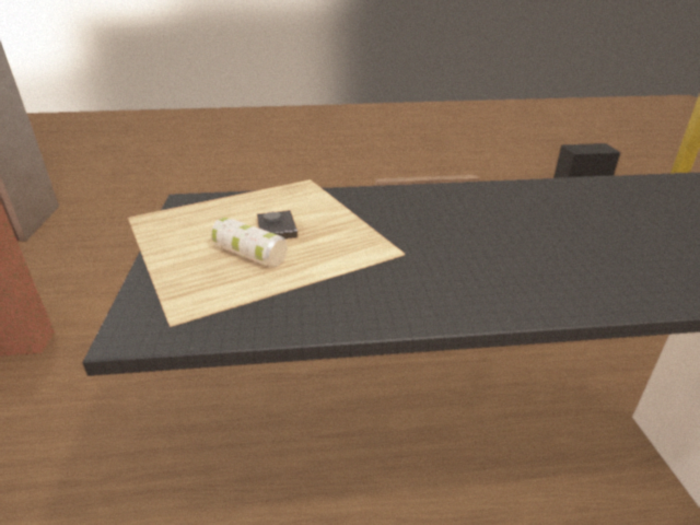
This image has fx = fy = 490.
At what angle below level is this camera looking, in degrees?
32
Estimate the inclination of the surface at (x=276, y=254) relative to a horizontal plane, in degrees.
90
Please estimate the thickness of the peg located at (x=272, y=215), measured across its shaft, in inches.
1.3
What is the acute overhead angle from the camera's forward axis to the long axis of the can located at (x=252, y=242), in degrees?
56
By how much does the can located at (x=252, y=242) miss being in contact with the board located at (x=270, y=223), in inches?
0.7
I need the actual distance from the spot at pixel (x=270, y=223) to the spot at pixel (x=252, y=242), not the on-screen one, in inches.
4.8
